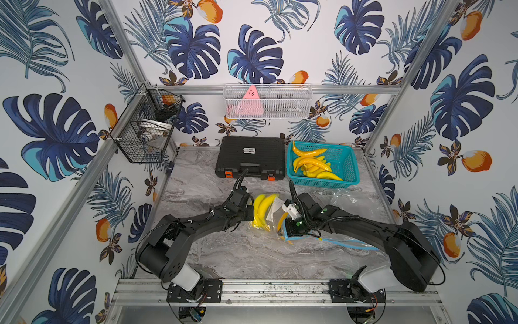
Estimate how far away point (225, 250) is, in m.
0.860
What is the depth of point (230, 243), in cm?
88.1
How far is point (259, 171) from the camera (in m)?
1.054
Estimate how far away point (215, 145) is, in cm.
128.0
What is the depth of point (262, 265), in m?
0.824
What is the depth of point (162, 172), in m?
1.140
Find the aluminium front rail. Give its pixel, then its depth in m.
(292, 294), 0.761 m
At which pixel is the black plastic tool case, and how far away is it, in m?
(249, 157), 1.103 m
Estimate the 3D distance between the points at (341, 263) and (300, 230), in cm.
26.3
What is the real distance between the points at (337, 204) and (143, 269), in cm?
78.2
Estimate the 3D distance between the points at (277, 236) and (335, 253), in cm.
27.0
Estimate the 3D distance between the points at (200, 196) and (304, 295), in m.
0.639
